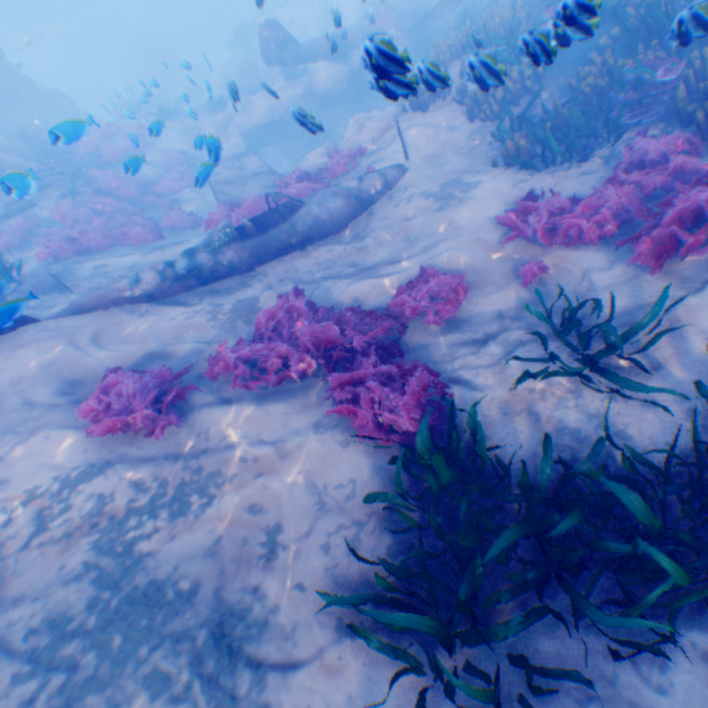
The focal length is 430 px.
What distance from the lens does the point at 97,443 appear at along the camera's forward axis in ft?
19.2

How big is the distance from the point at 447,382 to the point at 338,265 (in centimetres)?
406

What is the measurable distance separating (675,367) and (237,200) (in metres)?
11.7

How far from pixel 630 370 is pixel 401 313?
3.17m

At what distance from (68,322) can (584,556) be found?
877cm

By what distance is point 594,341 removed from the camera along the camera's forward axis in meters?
5.24

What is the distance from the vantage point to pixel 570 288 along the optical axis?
594 centimetres

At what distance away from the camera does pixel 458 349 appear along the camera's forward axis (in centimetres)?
598

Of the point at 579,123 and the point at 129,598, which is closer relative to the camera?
the point at 129,598

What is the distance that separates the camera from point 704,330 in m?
4.63

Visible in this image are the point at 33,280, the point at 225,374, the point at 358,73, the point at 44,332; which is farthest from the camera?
the point at 358,73

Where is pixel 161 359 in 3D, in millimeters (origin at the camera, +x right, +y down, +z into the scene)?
(-3189, 88, 7044)

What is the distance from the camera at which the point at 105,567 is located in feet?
15.5

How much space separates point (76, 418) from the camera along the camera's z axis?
6.16 meters

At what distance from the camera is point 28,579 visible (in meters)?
4.72

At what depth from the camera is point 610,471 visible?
4182mm

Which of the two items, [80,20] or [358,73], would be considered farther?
[80,20]

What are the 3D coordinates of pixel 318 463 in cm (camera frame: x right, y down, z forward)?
(-44, 135, 529)

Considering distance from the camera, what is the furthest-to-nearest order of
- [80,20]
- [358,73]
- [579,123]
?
[80,20], [358,73], [579,123]

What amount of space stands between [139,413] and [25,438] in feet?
5.85

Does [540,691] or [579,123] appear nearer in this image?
[540,691]

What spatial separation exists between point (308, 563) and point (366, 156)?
1117cm

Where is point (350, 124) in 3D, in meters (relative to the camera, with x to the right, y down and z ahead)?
(-0.11, -7.26, 13.25)
